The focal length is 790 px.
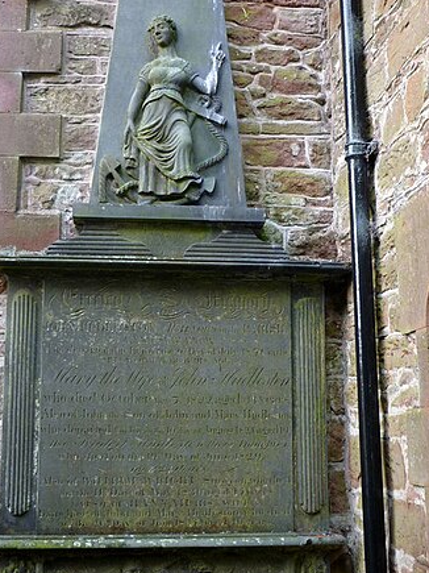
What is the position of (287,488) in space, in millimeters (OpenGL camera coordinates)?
(404, -1116, -4405)

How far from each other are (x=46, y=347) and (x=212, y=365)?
0.93 m

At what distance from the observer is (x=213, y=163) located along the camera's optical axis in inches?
188

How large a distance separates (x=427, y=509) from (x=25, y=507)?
206 cm

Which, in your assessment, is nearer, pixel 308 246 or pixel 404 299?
pixel 404 299

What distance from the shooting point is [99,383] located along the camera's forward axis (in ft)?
14.3

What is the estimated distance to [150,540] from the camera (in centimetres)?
416

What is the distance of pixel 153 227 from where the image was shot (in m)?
4.61

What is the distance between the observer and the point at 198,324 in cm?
450

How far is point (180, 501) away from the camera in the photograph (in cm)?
430

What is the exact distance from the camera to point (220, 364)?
176 inches

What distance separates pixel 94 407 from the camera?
4321 mm

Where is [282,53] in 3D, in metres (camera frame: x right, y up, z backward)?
(0.44, 1.51, -5.17)

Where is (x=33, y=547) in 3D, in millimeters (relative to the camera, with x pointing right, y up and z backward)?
(-934, -1345, -4052)

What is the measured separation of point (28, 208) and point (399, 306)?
226 centimetres

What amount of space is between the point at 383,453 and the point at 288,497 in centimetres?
59

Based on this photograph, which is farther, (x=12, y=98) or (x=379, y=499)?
(x=12, y=98)

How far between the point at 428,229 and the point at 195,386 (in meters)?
1.55

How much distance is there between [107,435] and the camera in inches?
169

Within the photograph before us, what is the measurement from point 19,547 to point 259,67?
10.6ft
